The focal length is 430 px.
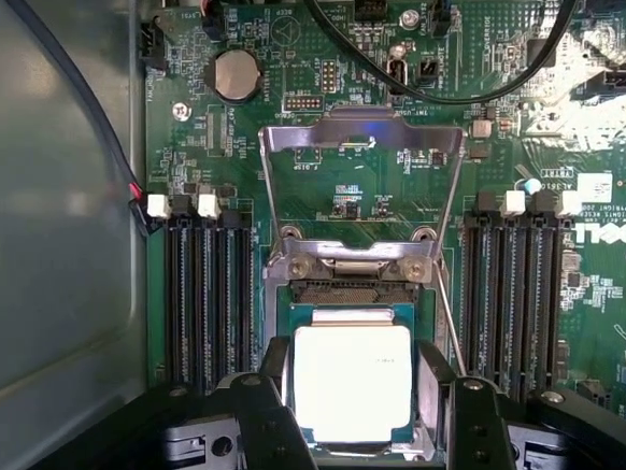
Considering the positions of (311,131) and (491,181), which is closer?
(311,131)

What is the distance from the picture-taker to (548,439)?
0.092 meters

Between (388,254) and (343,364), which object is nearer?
(343,364)

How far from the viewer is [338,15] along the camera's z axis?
174 mm

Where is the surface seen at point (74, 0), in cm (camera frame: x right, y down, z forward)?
(-7.9, -7.7, 14.0)

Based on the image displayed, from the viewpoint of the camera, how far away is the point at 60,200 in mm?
136

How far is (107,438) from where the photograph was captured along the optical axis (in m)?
0.084

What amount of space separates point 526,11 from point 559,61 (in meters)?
0.024

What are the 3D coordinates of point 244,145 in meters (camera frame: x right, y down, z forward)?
(-0.029, -0.038, 0.180)

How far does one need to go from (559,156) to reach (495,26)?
2.30 inches

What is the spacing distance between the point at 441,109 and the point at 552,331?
0.101 metres

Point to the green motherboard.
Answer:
(296, 119)

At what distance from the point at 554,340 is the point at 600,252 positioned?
40 millimetres

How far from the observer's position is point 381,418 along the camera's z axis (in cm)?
13.5

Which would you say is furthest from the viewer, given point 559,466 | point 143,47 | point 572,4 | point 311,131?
point 143,47

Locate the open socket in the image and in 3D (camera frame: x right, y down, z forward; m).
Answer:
(350, 292), at (0.015, 0.023, 0.173)

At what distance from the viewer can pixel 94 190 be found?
0.153 meters

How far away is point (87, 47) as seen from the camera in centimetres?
14.7

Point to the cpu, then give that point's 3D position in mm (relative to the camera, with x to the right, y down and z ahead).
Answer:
(352, 383), at (13, 48, 137)

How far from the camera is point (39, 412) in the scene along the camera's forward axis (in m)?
0.127
